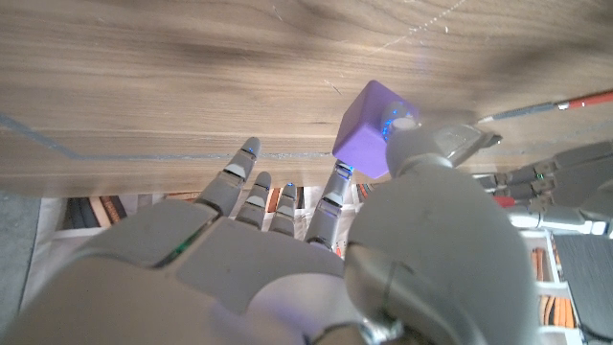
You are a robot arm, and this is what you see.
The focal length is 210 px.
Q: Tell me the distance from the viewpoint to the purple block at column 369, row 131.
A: 126 mm.
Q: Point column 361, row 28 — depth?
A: 186 mm.
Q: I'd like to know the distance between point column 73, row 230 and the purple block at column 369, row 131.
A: 754 mm.
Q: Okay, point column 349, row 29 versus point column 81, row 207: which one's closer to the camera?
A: Point column 349, row 29.
